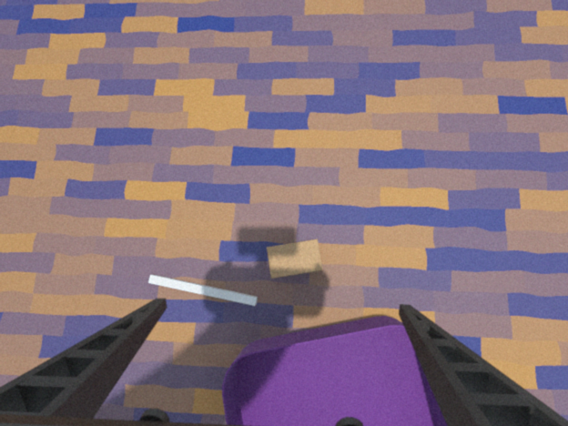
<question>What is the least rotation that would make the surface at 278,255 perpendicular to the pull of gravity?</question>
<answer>About 0°</answer>
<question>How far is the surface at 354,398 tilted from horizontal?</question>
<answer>About 0°</answer>
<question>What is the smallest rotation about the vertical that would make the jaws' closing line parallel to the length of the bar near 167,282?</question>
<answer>About 10°</answer>
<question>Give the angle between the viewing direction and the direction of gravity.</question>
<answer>About 11°</answer>
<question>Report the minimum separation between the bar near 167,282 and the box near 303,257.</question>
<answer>About 3 cm</answer>
